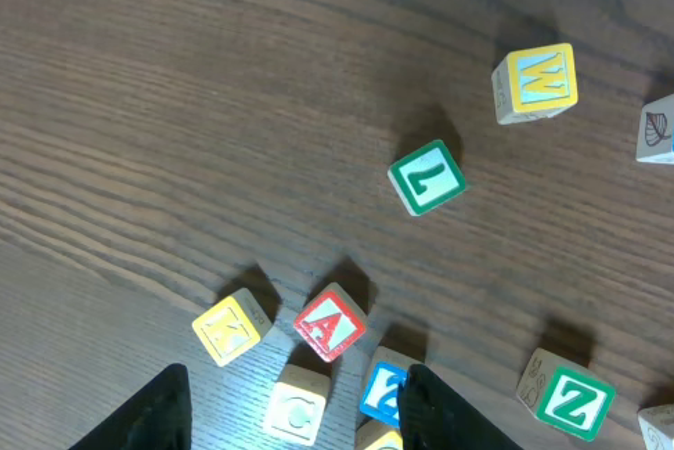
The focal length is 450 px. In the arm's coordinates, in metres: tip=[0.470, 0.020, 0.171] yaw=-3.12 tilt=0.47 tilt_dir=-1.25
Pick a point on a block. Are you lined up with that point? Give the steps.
Block: pixel (331, 321)
Where the gripper would land: (329, 295)
Gap right in the image ≈ 0.001 m
Gap up in the image ≈ -0.015 m
Image right, in the arm's axes = (cos(yaw), sin(yaw)) = (cos(-3.12), sin(-3.12)) = (-1.000, -0.022)
Image up, in the arm's axes = (-sin(yaw), cos(yaw)) = (0.022, -1.000)
Move = gap right · image right + gap up · image up = 0.001 · (-1.000, -0.022) + (-0.015) · (0.022, -1.000) = (-0.001, 0.015) m
Target = tip + move = (0.470, 0.020) + (-0.001, 0.015) = (0.469, 0.035) m
Distance to move = √((-0.001)² + 0.015²) = 0.015 m
Lined up (within 0.02 m)? 0.015 < 0.02, so yes
